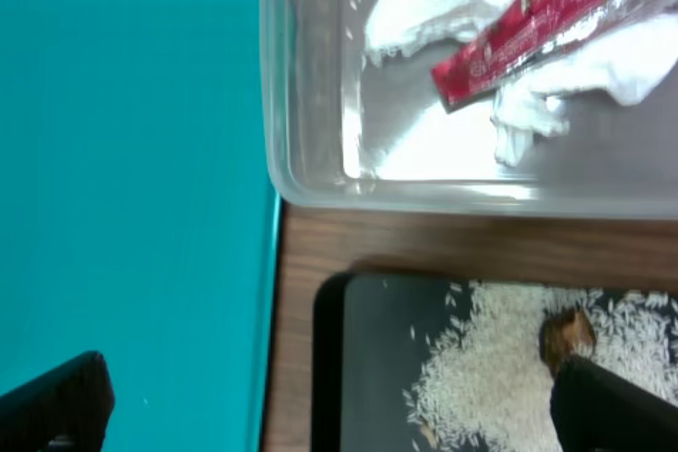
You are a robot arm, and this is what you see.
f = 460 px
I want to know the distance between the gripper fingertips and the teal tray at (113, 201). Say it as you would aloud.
thirty-two centimetres

